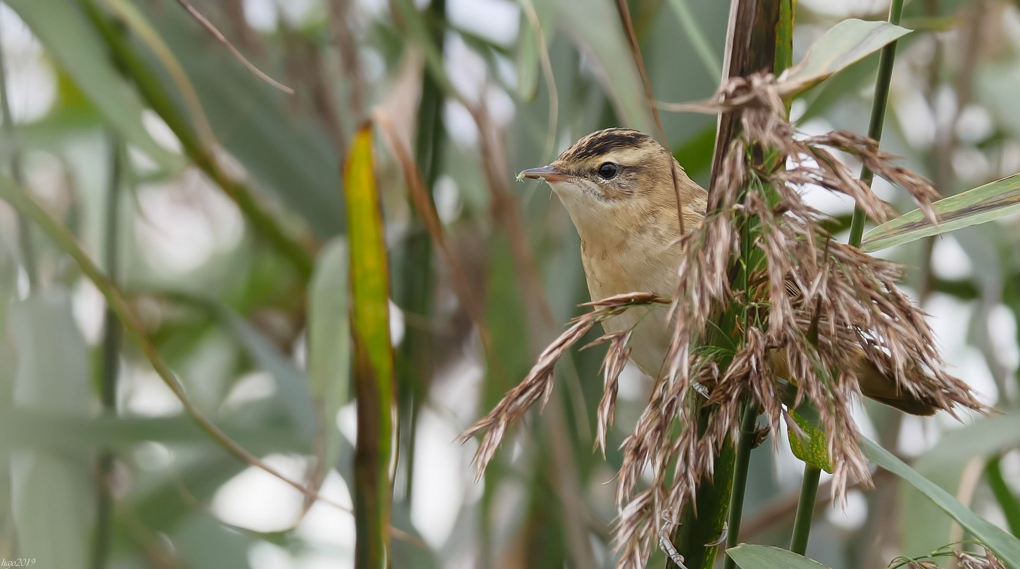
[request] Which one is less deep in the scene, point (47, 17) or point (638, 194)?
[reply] point (47, 17)
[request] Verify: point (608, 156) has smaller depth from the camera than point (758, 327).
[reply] no
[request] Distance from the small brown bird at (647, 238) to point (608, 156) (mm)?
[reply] 20 mm
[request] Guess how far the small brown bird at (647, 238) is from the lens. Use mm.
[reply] 283 mm
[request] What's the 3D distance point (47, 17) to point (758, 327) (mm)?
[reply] 130 mm
